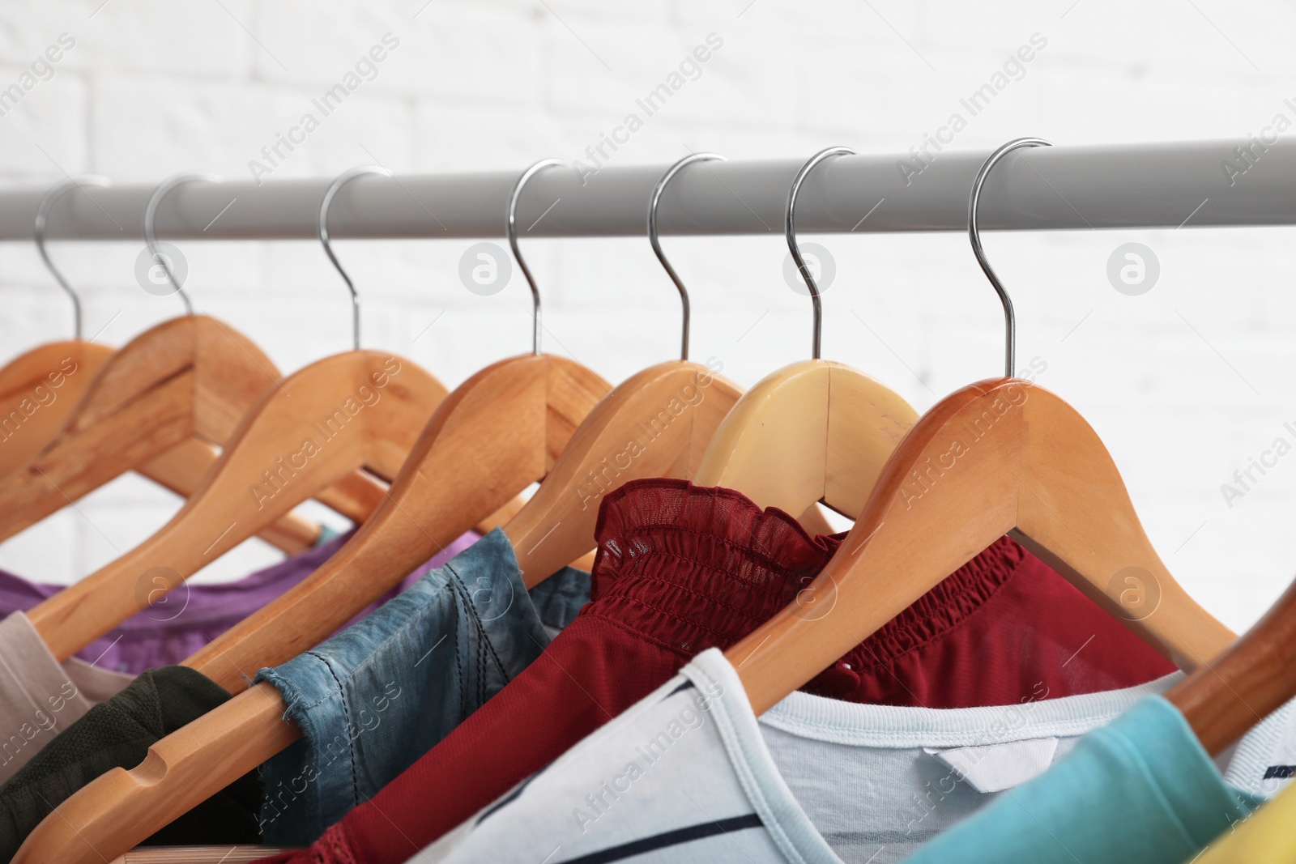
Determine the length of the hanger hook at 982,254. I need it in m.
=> Approximately 0.069 m
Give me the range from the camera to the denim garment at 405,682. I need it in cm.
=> Approximately 57.2 cm
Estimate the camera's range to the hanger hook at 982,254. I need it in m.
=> Approximately 0.536 m
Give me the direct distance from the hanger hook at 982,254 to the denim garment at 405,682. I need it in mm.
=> Approximately 228 mm
